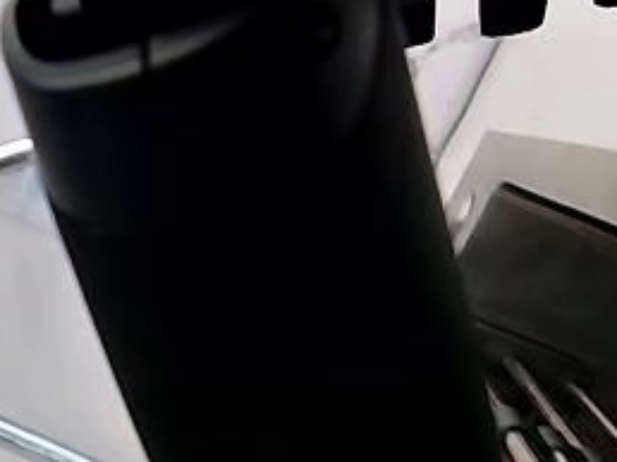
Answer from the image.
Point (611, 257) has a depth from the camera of 206 mm.
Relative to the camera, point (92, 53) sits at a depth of 47 mm.
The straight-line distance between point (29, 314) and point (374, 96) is 502 mm.
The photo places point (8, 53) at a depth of 50 mm.
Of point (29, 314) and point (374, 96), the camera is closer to point (374, 96).
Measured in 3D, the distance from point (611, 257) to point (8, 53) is 187 mm.
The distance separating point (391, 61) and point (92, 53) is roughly 20 mm.
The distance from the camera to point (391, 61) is 49 mm.
